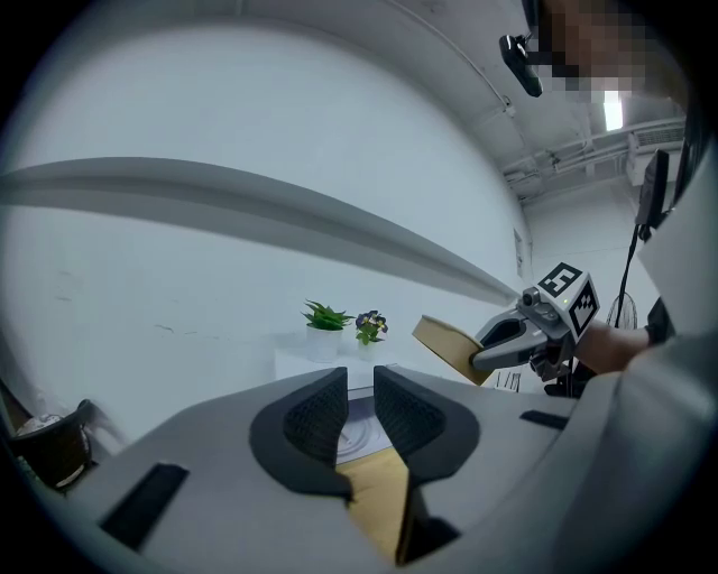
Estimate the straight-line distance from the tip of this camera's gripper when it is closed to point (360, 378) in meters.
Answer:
0.33

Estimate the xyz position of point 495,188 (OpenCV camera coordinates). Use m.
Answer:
(1.408, -1.031, 1.336)

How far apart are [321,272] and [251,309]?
0.28 metres

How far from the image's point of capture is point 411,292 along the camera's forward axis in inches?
33.59

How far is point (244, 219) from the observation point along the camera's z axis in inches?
19.66

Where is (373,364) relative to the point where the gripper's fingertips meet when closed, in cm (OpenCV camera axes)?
(3.1, 18.0, 37.2)

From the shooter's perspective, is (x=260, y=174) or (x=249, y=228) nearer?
(x=260, y=174)

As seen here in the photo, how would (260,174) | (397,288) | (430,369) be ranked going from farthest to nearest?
1. (430,369)
2. (397,288)
3. (260,174)

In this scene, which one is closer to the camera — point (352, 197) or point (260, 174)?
point (260, 174)

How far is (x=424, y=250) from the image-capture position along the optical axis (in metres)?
0.82

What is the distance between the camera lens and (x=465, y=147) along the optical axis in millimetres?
1076

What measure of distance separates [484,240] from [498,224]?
0.50 metres

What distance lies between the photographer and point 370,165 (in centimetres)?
57.5

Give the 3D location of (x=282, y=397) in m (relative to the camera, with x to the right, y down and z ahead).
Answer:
(-0.037, 0.053, 0.069)

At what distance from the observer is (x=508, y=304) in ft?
5.64

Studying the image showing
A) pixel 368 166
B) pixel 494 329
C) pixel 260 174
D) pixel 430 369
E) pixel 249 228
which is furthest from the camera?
pixel 430 369

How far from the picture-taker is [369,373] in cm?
42.2

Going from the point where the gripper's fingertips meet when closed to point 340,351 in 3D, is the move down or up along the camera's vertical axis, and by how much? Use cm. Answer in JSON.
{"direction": "down", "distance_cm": 16.6}

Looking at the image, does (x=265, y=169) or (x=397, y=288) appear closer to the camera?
(x=265, y=169)

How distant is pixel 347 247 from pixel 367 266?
0.398 feet

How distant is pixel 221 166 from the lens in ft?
1.10

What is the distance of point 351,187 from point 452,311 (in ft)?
3.16

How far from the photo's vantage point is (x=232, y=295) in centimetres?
48.1

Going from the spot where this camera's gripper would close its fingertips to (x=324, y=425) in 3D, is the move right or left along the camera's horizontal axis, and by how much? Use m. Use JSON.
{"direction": "left", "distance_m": 0.028}

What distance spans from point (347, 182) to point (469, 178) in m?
1.10

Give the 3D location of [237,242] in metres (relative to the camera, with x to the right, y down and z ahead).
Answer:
(-0.415, -0.152, 0.490)

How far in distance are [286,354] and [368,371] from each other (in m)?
0.24
